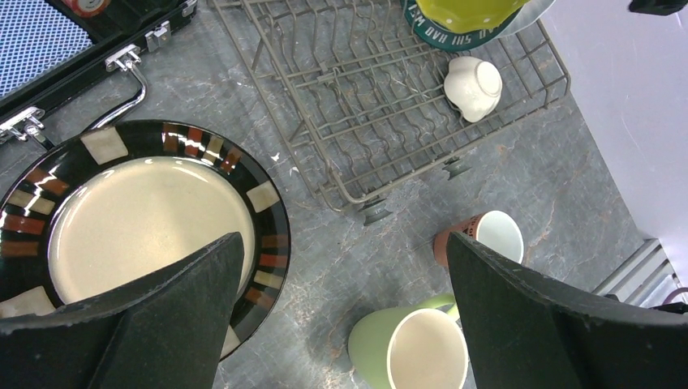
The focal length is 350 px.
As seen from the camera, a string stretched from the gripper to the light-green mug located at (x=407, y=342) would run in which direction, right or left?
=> right
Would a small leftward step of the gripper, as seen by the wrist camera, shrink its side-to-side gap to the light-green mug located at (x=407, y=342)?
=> no
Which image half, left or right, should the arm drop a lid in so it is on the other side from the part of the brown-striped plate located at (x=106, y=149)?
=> right
